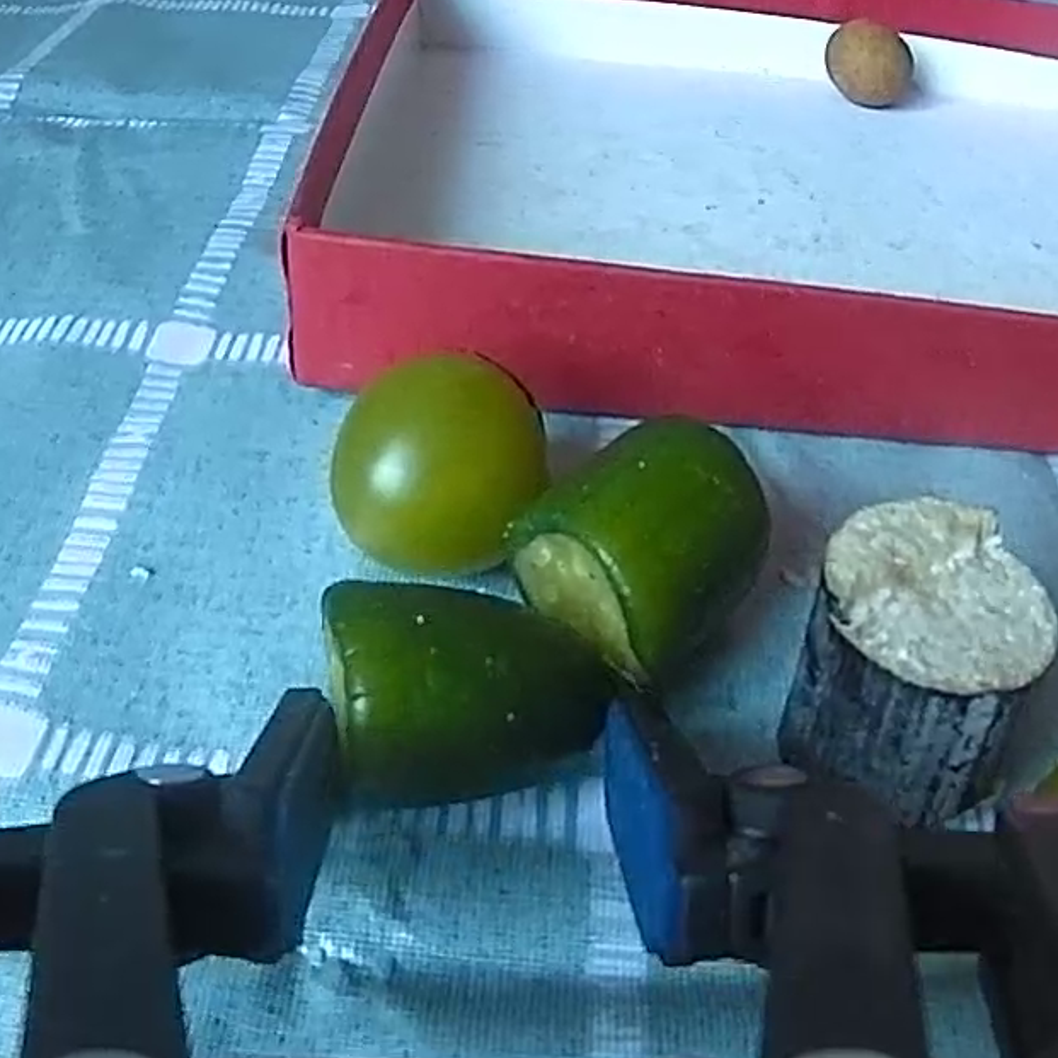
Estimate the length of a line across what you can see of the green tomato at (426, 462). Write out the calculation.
Real span ~ 3.2 cm
Edge pixels: (331, 462), (546, 462)
Span in pixels = 546 - 331 = 215 px
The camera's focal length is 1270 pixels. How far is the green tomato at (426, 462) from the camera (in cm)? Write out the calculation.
Distance from the camera = focal length * real span / span in pixels = 1270 * 3.2 / 215 = 18.9 cm
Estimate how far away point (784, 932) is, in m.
0.077
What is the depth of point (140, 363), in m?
0.247
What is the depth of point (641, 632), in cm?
16.5
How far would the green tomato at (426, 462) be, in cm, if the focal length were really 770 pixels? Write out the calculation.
Distance from the camera = focal length * real span / span in pixels = 770 * 3.2 / 215 = 11.5 cm
